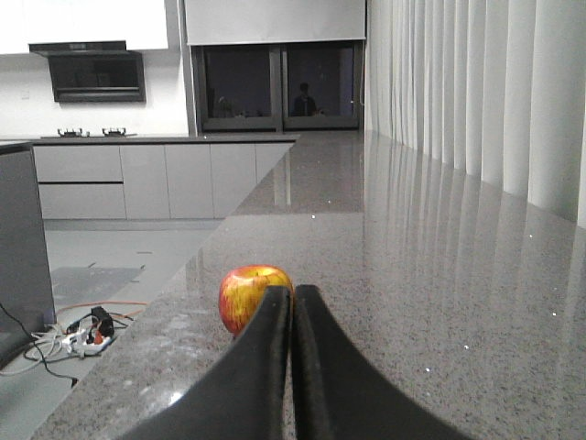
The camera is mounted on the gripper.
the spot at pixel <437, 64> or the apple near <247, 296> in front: apple near <247, 296>
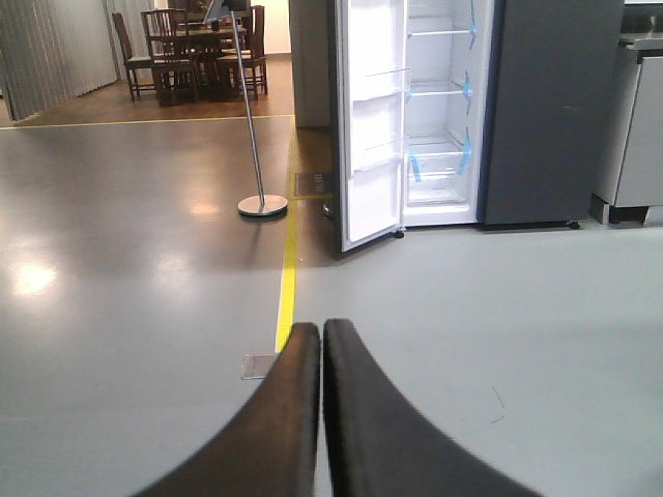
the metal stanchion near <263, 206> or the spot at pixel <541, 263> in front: spot at pixel <541, 263>
